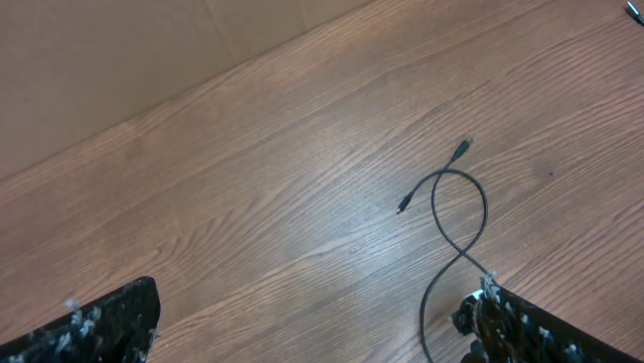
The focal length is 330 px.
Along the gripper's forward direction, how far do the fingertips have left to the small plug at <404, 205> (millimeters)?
378
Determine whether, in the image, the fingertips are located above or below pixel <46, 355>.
above
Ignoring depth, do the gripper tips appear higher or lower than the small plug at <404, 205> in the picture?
lower
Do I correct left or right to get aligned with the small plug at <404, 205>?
right
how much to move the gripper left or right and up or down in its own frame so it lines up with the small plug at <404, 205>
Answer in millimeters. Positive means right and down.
(127, 188)
